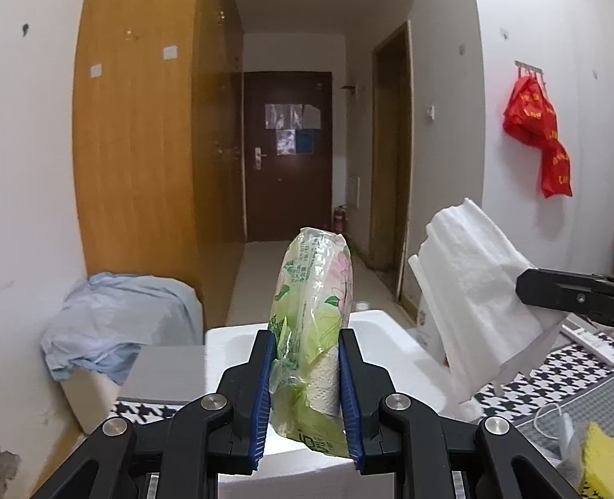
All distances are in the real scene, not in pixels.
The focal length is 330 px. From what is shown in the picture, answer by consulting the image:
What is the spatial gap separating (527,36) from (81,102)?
216.3 cm

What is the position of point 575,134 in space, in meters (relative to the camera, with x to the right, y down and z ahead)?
(1.498, -0.646, 1.298)

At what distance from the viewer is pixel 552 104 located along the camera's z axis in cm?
123.8

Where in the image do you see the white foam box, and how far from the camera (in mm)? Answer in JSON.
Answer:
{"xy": [388, 331], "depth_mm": 293}

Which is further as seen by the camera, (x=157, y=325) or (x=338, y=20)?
(x=338, y=20)

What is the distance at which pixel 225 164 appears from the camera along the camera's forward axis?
2.310m

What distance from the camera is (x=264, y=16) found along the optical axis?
2.824m

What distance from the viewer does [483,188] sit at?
4.363 ft

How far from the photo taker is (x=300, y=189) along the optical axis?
12.756 ft

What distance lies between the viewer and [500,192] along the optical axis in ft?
4.395

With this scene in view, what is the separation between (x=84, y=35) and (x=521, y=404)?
190.7 centimetres

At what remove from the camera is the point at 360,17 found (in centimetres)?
279.1

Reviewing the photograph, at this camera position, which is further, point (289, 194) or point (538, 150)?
point (289, 194)

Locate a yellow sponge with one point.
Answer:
[599, 460]

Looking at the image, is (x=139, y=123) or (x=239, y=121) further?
(x=239, y=121)

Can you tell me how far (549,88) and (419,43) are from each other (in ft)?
2.893

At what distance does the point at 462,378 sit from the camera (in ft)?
0.542

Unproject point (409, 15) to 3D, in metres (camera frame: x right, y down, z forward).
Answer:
(0.706, -1.613, 1.779)

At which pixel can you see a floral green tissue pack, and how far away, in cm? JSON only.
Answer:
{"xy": [313, 336], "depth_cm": 10.6}

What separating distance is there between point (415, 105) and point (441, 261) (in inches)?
81.22
